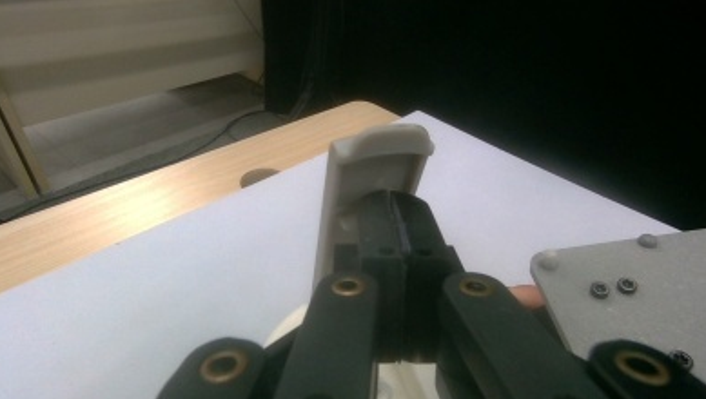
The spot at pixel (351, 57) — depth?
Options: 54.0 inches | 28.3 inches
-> 54.0 inches
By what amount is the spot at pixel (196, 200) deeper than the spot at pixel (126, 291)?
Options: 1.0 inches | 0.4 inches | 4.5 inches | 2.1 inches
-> 4.5 inches
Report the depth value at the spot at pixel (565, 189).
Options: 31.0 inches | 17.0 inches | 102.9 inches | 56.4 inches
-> 17.0 inches
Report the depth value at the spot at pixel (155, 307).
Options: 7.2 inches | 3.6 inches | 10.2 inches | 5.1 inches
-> 10.2 inches
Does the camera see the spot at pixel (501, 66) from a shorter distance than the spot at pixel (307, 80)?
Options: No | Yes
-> Yes
